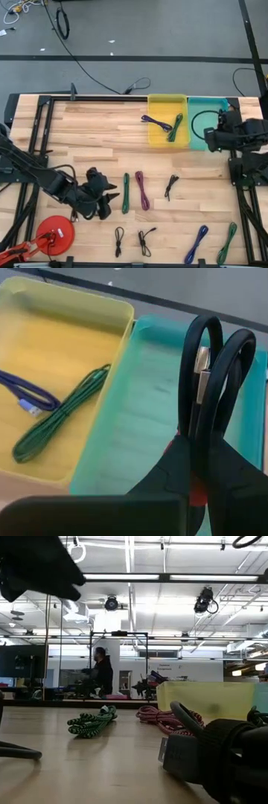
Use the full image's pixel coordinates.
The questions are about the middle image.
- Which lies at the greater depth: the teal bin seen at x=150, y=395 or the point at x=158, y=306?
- I'd go with the point at x=158, y=306.
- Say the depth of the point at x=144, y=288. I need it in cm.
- Close to 173.0 cm.
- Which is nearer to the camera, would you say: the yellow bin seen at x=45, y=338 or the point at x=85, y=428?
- The point at x=85, y=428 is the nearer one.
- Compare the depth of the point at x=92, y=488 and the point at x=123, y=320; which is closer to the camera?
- The point at x=92, y=488 is nearer the lens.
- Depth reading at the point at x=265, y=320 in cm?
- The camera is 161.6 cm from the point at x=265, y=320.
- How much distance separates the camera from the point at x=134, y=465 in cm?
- It's 31.1 cm away.
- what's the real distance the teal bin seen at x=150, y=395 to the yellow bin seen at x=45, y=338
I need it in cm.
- Just about 19.0 cm.
